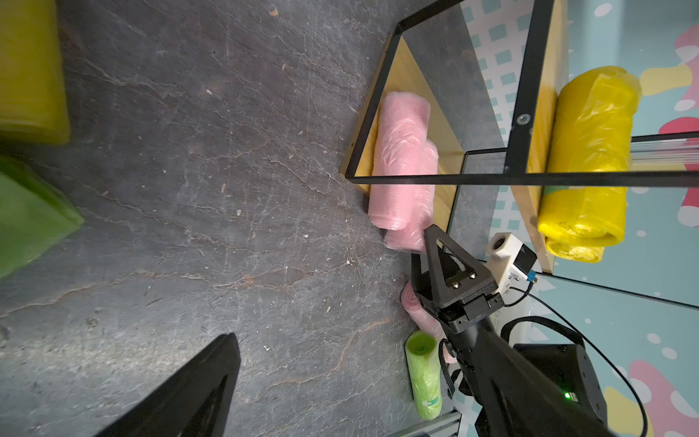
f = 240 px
Input: Along the camera's left-right direction, which way would the pink roll at pixel (404, 117) have to move to get closer to the glossy yellow roll at pixel (581, 254): right or left?
Output: Right.
Input: If the robot's rightward approach in the camera view was meant to end in line with the pink roll at pixel (404, 117), which error did it make, overshot or stopped short?
Output: Stopped short.
Input: To push the glossy yellow roll at pixel (581, 254) off the farther of the photo's left and right edges, which side of it do I poke, right or left?
Output: Right.
Input: Measuring distance in pixels from the image's bottom edge, which of the pink roll at pixel (404, 117) or the glossy yellow roll at pixel (581, 254) is farther?
Output: The pink roll.
Input: If the gripper and the green roll at pixel (421, 345) were listed in the camera's left-to-right order, would the green roll at pixel (421, 345) come last?
Output: Yes.
Input: A curtain is lowered over the photo from its top edge. Which of the green roll at pixel (421, 345) or the pink roll at pixel (404, 117) gets covered first?
Output: The pink roll.
